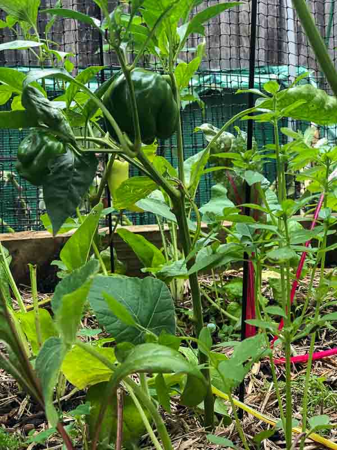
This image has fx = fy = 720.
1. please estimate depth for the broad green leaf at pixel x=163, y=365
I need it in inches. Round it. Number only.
25
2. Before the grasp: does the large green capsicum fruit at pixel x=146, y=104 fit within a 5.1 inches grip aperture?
yes
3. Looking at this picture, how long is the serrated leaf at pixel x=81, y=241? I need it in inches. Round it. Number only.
4
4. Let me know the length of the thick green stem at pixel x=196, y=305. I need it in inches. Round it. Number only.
11
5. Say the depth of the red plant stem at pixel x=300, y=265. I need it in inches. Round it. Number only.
43
